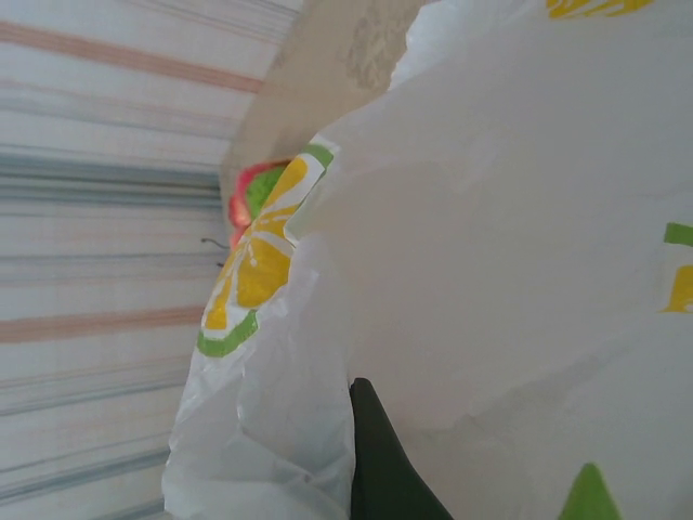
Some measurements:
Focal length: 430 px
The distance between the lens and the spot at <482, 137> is 24 cm.
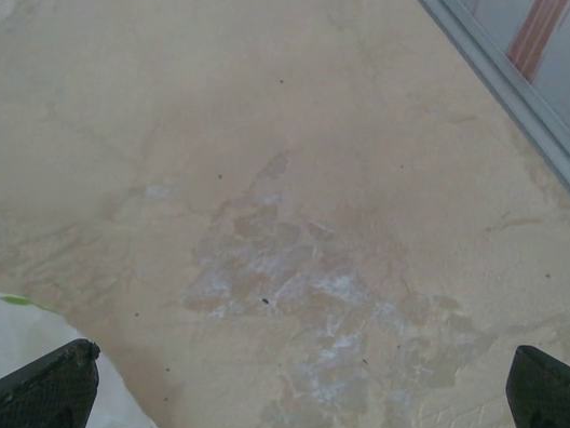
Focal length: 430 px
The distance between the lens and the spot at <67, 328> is 19 cm.
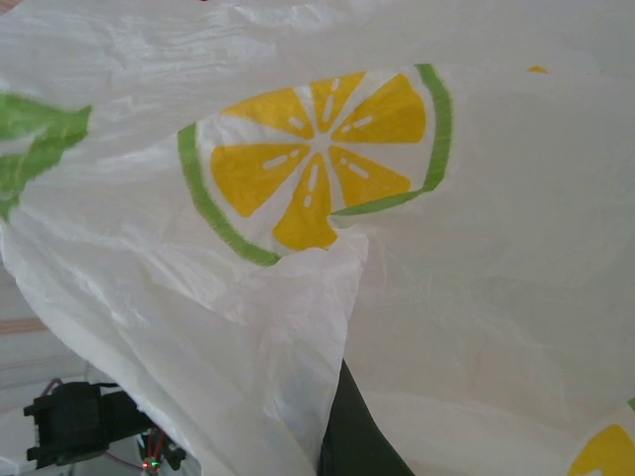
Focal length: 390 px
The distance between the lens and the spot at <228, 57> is 34 cm.
